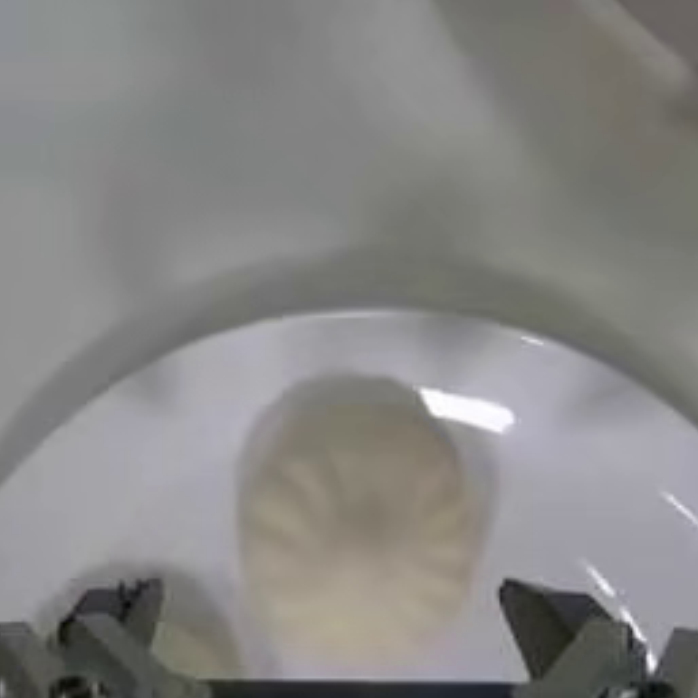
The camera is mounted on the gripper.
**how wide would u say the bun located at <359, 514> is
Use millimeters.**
about 86 mm

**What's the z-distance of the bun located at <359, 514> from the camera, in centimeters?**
about 30.5 cm

